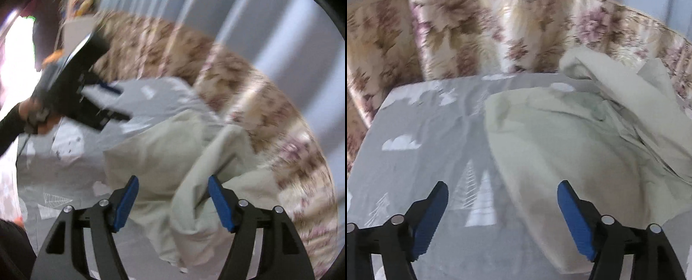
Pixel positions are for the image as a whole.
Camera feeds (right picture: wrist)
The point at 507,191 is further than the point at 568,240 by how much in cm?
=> 4.7
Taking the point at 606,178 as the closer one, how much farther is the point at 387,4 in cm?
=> 5.1
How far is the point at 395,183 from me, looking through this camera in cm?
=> 21.2
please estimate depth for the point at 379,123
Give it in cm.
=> 29.1
